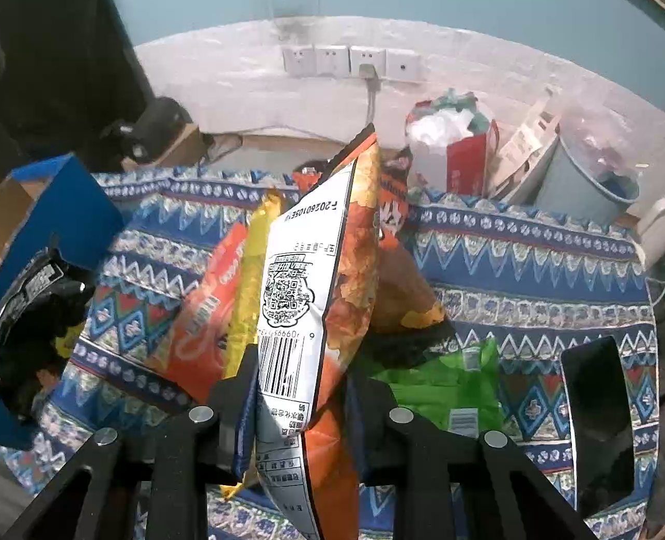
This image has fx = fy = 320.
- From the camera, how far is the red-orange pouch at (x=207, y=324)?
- 226 millimetres
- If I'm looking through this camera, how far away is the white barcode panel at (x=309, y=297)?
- 97 millimetres
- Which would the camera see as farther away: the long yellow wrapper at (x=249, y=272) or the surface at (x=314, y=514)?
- The long yellow wrapper at (x=249, y=272)
